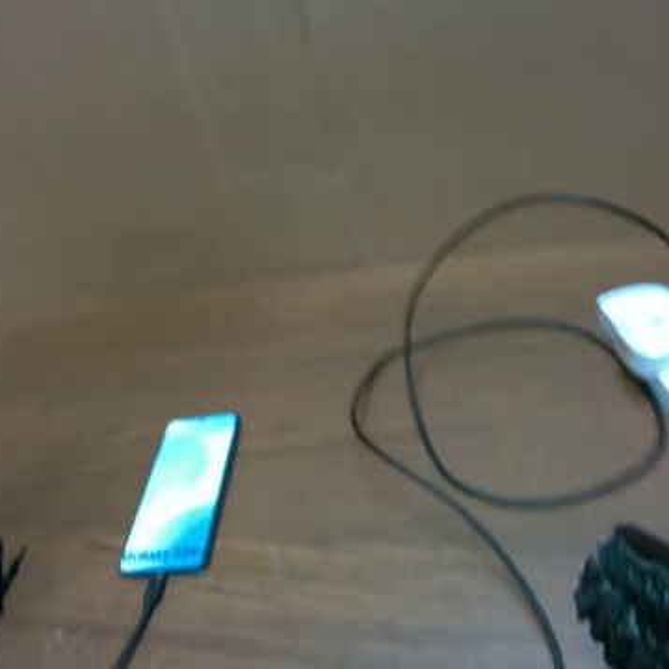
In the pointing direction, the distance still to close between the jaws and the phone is 30.7cm.
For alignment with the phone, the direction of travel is left.
